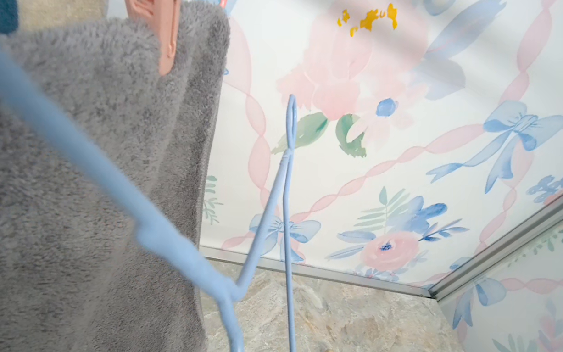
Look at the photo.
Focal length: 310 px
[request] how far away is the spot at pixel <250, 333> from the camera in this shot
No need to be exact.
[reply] 0.48 metres
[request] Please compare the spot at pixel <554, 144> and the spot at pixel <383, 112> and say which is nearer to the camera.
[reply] the spot at pixel <383, 112>
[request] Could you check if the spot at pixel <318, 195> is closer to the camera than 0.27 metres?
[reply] no
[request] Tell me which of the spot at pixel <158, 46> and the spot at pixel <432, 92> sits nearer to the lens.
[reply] the spot at pixel <158, 46>
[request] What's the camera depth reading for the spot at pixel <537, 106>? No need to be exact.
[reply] 0.54 metres
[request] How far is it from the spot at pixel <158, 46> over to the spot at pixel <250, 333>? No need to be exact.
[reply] 0.46 metres
